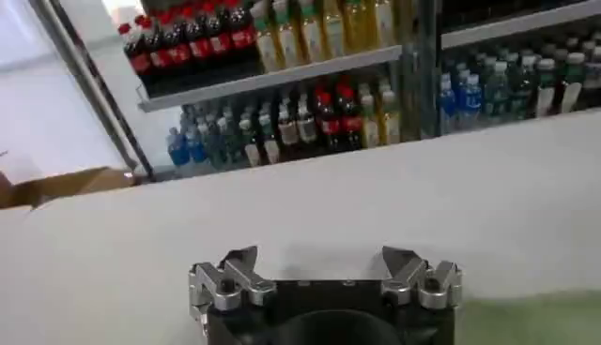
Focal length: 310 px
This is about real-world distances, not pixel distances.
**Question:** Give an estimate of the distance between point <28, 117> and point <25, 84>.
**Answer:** 0.20 meters or so.

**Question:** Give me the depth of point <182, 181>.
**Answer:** Its depth is about 0.38 meters.

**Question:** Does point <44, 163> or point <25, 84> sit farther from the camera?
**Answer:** That would be point <44, 163>.

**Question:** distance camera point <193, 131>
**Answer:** Somewhere near 1.13 meters.

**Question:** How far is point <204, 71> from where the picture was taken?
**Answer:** That's 1.02 meters.

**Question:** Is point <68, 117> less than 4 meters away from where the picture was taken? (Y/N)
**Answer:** Y

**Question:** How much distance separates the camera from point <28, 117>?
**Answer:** I'd estimate 1.79 meters.

